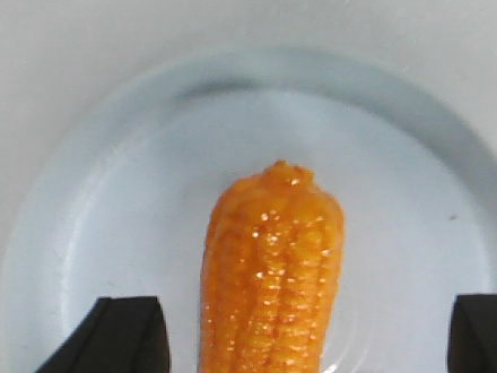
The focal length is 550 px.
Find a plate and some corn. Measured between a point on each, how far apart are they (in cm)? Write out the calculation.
Plate: pixel (113, 219), depth ≈ 20.0 cm
Corn: pixel (273, 242), depth ≈ 15.8 cm
Gap across the image ≈ 5.9 cm
Depth gap = 20.0 - 15.8 = 4.2 cm
Total distance = sqrt(gap across the image^2 + depth gap^2) = sqrt(5.9^2 + 4.2^2) = 7.2 cm
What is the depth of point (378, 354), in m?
0.208
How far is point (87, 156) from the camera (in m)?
0.187
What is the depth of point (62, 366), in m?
0.087
